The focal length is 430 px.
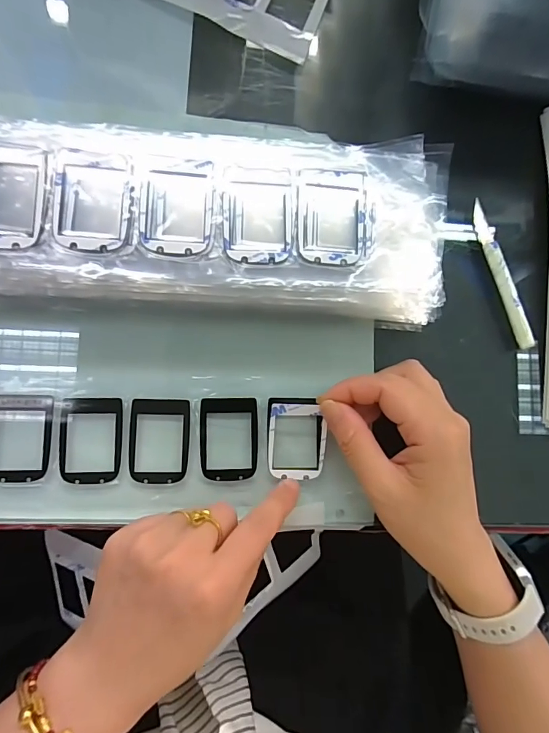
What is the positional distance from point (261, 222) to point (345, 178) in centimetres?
5.3

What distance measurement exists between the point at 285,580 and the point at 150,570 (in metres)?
0.122

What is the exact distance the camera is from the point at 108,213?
0.716 feet

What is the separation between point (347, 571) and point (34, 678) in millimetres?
290

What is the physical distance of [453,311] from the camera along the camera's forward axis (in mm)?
304

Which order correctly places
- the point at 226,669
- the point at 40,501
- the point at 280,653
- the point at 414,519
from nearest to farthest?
the point at 414,519
the point at 40,501
the point at 226,669
the point at 280,653

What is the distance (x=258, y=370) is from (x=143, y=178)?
12.9 cm

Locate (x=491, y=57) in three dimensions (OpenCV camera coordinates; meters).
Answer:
(0.151, -0.215, 0.302)

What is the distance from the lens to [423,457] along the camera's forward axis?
22.5 cm

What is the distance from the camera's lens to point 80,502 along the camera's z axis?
260 millimetres

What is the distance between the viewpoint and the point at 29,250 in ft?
0.692

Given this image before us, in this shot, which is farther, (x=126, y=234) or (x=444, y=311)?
(x=444, y=311)

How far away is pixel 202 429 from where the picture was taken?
0.272 m

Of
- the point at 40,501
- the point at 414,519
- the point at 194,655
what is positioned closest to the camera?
the point at 194,655

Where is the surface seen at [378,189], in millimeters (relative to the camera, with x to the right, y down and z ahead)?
(58, -98, 239)

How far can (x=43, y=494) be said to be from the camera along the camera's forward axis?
0.256m

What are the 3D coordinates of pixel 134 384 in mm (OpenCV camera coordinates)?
(-88, 11, 272)

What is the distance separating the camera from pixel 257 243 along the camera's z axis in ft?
0.745

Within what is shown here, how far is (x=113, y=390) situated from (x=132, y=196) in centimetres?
11.6

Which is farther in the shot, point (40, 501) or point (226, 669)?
point (226, 669)

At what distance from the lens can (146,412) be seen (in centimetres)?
27.0

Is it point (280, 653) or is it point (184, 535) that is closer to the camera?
point (184, 535)

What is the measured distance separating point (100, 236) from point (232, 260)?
0.066 m
